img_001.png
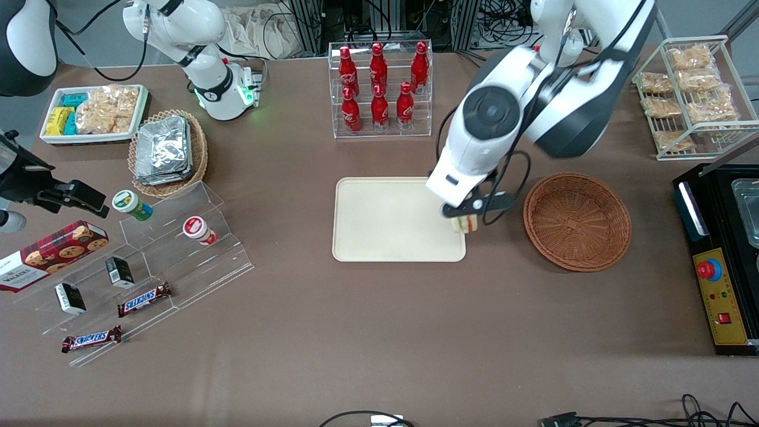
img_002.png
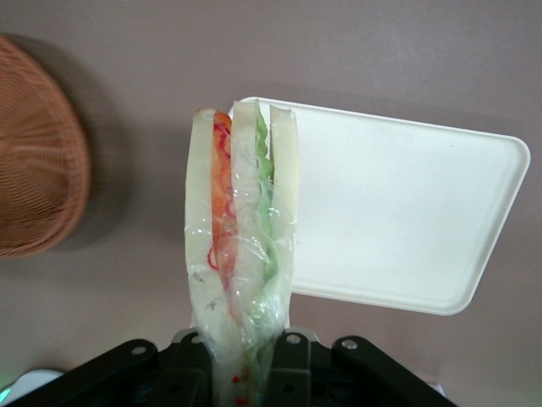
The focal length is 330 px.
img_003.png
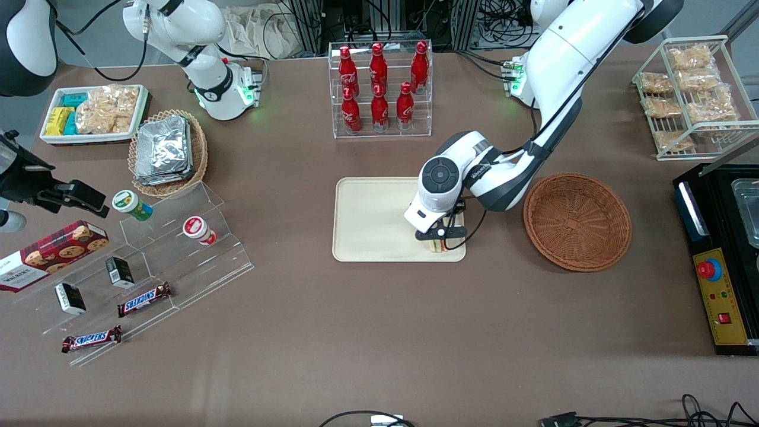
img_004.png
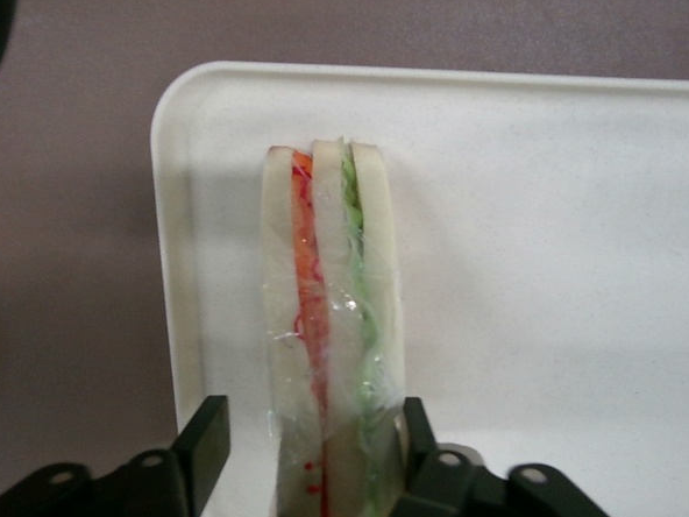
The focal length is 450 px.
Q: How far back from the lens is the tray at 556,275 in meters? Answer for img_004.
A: 0.200 meters
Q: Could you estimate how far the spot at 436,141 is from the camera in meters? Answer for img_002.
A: 0.413 meters
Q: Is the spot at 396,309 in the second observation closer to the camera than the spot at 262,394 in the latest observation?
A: no
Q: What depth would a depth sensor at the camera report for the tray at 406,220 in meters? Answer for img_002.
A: 0.452 meters
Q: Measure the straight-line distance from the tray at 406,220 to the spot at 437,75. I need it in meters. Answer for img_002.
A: 0.186 meters
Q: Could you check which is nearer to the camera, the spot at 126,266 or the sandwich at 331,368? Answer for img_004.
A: the sandwich at 331,368
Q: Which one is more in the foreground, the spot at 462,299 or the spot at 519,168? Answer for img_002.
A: the spot at 519,168
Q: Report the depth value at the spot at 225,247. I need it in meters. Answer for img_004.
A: 0.212 meters
